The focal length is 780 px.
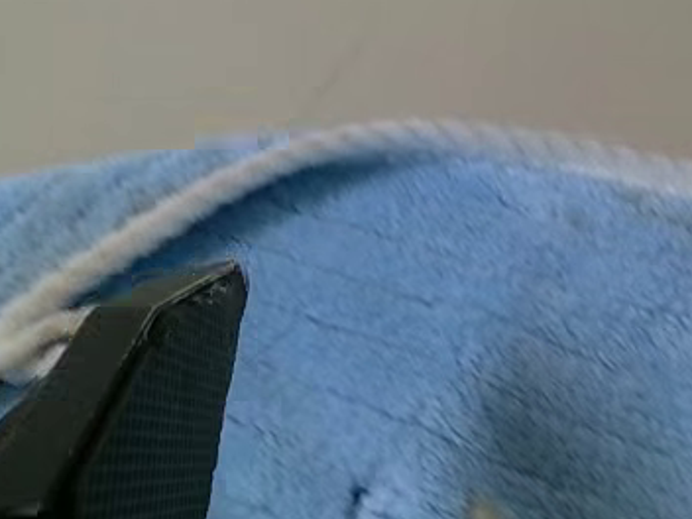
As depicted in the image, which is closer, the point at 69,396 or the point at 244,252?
the point at 69,396

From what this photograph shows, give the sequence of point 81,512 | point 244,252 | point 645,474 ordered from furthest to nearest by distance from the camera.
point 244,252 → point 645,474 → point 81,512

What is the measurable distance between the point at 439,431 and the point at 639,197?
0.218 ft

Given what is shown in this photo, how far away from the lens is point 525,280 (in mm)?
156

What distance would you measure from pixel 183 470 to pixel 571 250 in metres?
0.100

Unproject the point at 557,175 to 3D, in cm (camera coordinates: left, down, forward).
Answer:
(-4.7, -1.9, 17.0)

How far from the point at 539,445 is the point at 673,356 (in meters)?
0.030

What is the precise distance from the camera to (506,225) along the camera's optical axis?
165 mm

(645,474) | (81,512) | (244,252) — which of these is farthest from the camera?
(244,252)

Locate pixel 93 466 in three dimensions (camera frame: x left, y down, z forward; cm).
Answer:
(2.0, 1.6, 6.4)

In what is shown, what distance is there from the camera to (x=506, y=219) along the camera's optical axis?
0.545 feet

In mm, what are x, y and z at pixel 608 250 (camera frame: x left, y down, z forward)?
(-54, -2, 155)

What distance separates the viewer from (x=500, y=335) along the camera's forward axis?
150mm

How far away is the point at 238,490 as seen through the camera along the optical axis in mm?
145

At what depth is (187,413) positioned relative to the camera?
84mm

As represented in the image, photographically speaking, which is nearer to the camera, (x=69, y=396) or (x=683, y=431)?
(x=69, y=396)

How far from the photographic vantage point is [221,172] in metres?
0.185

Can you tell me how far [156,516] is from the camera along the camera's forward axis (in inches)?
2.98

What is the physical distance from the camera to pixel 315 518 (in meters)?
0.138

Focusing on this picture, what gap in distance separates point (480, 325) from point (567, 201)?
0.036m

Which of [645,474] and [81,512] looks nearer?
[81,512]

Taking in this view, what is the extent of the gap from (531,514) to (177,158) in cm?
12.5

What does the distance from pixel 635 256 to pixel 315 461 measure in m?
0.074
